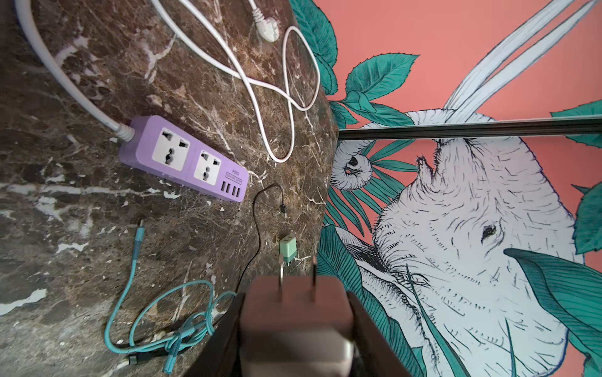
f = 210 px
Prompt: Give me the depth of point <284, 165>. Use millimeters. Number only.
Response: 491

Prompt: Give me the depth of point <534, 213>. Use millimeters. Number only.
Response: 584

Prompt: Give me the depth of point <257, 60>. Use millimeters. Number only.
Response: 385

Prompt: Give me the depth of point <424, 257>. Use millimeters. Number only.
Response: 655

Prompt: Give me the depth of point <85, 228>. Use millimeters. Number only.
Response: 189

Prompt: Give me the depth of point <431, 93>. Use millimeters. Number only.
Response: 655

